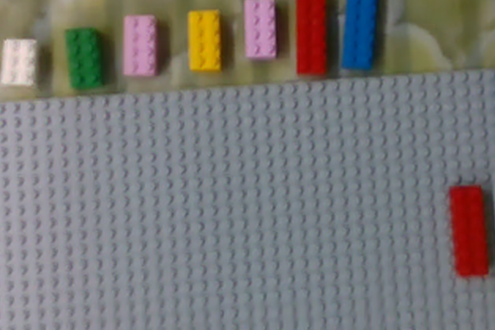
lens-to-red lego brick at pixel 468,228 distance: 38 centimetres
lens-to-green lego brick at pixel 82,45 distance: 39 centimetres
